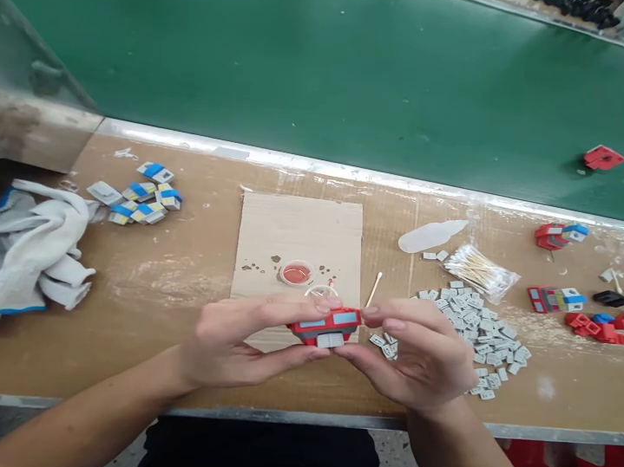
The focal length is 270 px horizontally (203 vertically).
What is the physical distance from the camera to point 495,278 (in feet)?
1.17

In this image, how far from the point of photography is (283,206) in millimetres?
356

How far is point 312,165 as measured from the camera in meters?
0.40

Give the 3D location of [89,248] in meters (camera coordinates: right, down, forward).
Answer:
(-0.250, 0.023, 0.300)

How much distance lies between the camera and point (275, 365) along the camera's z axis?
0.17m

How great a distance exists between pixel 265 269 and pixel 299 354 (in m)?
0.17

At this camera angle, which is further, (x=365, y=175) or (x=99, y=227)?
(x=365, y=175)

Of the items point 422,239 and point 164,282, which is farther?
point 422,239

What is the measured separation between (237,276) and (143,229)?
5.18 inches

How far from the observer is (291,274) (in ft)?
1.05

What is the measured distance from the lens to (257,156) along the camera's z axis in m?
0.39

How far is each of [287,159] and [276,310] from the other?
1.019 ft

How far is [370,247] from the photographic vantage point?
0.36 metres

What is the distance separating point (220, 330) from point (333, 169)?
12.86 inches

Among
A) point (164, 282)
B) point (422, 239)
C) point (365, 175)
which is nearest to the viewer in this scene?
point (164, 282)

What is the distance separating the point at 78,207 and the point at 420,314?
0.35 metres

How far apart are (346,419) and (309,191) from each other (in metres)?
0.37

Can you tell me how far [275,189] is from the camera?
0.37 m

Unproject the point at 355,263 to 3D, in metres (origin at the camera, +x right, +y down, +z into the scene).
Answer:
(0.054, 0.052, 0.341)

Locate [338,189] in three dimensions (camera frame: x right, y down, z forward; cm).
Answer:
(3.5, -7.7, 38.7)

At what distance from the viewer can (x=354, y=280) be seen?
33.3cm

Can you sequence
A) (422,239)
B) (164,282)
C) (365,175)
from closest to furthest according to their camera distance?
(164,282)
(422,239)
(365,175)
